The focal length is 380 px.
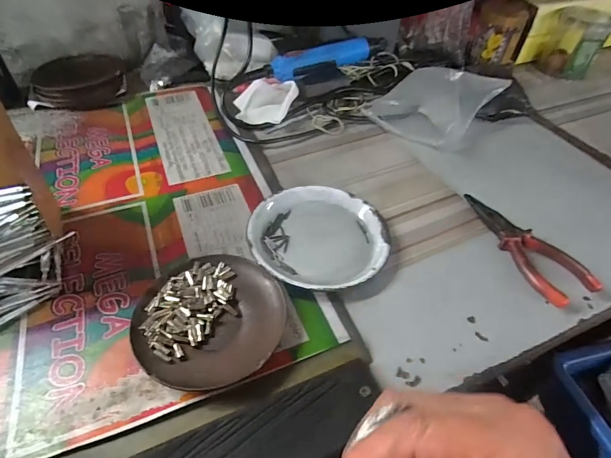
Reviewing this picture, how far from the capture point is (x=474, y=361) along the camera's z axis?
30.0 centimetres

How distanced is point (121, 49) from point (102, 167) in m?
0.254

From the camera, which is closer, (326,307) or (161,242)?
(326,307)

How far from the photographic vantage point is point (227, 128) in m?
0.507

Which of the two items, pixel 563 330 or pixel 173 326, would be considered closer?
pixel 173 326

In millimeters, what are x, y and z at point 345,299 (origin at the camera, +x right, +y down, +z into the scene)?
(35, 61, 332)

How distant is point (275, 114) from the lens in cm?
51.4

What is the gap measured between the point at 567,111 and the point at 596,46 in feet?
0.461

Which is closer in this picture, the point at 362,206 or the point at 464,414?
the point at 464,414

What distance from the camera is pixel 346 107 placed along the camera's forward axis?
0.557 meters

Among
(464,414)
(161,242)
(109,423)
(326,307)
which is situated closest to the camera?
(464,414)

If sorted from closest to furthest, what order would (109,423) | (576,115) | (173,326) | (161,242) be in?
1. (109,423)
2. (173,326)
3. (161,242)
4. (576,115)

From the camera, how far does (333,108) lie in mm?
555

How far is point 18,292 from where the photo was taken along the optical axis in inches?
12.23

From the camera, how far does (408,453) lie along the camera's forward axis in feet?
0.464

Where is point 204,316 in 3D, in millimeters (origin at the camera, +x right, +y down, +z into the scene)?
(-80, 69, 301)

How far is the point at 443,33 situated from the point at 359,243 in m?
0.477

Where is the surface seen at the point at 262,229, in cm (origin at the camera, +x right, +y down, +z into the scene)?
(-4.2, 0.1, 37.5)

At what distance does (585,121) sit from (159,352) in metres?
0.658

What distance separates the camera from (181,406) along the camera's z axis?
0.261m

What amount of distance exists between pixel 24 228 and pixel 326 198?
285 millimetres

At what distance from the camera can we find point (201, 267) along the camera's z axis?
1.077ft

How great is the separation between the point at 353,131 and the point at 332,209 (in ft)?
0.539
